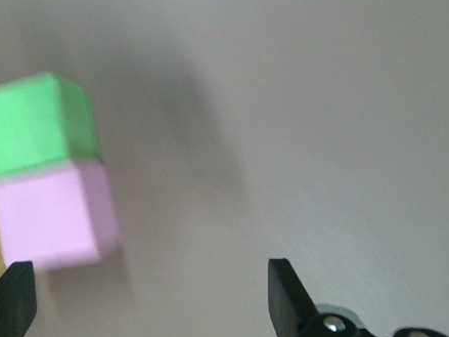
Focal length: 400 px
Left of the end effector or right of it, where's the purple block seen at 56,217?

left

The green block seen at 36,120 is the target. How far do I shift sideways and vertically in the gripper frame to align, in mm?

left 78 mm; up 50 mm

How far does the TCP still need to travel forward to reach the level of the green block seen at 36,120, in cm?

9.4 cm

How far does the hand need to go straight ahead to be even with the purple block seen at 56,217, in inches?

3.2 in

